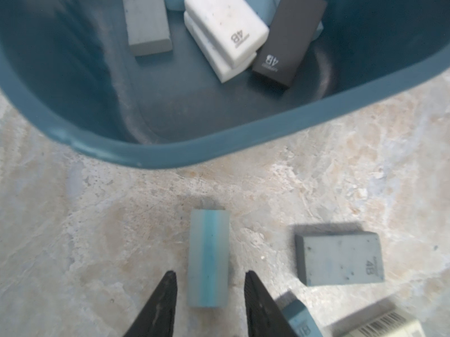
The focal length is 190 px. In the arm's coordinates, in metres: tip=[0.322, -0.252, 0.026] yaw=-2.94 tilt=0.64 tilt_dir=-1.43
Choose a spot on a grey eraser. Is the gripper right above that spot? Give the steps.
Grey eraser: pixel (336, 259)
Going straight down, the gripper lands at: (211, 277)
Error right in the image ≈ 0.069 m
Error up in the image ≈ 0.006 m
Image right, in the arm's axes = (cos(yaw), sin(yaw)) = (cos(-2.94), sin(-2.94)) = (-0.980, -0.200)
Image up, in the arm's axes = (-sin(yaw), cos(yaw)) = (0.200, -0.980)
Move = error right * image right + error up * image up = 0.069 * (-0.980, -0.200) + 0.006 * (0.200, -0.980) = (-0.066, -0.020) m
New position = tip + move = (0.322, -0.252) + (-0.066, -0.020) = (0.256, -0.272) m
Length of the move = sqrt((-0.066)^2 + (-0.020)^2) = 0.069 m
Lined up (within 0.02 m)? 0.069 >= 0.02, so no
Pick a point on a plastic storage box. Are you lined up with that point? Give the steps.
Plastic storage box: pixel (148, 111)
Going straight down, the gripper lands at: (211, 277)
Error right in the image ≈ -0.037 m
Error up in the image ≈ 0.086 m
Image right, in the arm's axes = (cos(yaw), sin(yaw)) = (cos(-2.94), sin(-2.94)) = (-0.980, -0.200)
Image up, in the arm's axes = (-sin(yaw), cos(yaw)) = (0.200, -0.980)
Move = error right * image right + error up * image up = -0.037 * (-0.980, -0.200) + 0.086 * (0.200, -0.980) = (0.053, -0.077) m
New position = tip + move = (0.322, -0.252) + (0.053, -0.077) = (0.375, -0.329) m
Length of the move = sqrt(0.053^2 + (-0.077)^2) = 0.093 m
Lined up (within 0.02 m)? 0.093 >= 0.02, so no
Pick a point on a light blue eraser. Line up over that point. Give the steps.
Light blue eraser: pixel (208, 230)
Going straight down, the gripper lands at: (211, 277)
Error right in the image ≈ -0.002 m
Error up in the image ≈ 0.022 m
Image right, in the arm's axes = (cos(yaw), sin(yaw)) = (cos(-2.94), sin(-2.94)) = (-0.980, -0.200)
Image up, in the arm's axes = (-sin(yaw), cos(yaw)) = (0.200, -0.980)
Move = error right * image right + error up * image up = -0.002 * (-0.980, -0.200) + 0.022 * (0.200, -0.980) = (0.006, -0.021) m
New position = tip + move = (0.322, -0.252) + (0.006, -0.021) = (0.328, -0.273) m
Length of the move = sqrt(0.006^2 + (-0.021)^2) = 0.022 m
Lined up before moving (within 0.02 m)? 0.022 >= 0.02, so no
